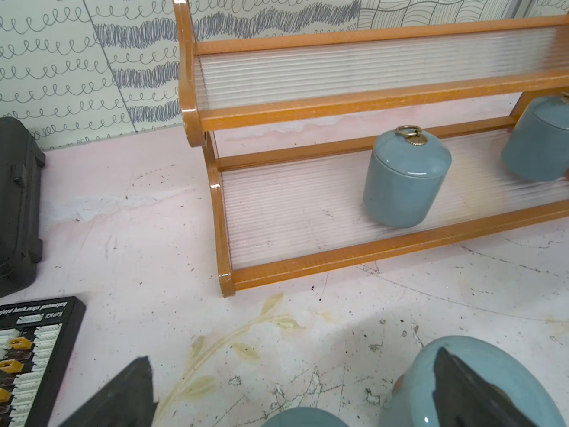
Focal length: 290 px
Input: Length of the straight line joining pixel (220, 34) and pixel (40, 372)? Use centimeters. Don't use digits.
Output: forty-four centimetres
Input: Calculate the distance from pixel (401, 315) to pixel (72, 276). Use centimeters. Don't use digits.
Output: thirty-three centimetres
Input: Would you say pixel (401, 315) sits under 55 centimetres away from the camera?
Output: yes
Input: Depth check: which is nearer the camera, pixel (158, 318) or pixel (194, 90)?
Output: pixel (194, 90)
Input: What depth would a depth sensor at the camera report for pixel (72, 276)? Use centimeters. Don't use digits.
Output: thirty-one centimetres
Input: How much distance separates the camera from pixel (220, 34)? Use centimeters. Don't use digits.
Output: forty-five centimetres
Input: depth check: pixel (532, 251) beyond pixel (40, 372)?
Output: yes
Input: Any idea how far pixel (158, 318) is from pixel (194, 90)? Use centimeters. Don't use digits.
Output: twenty centimetres
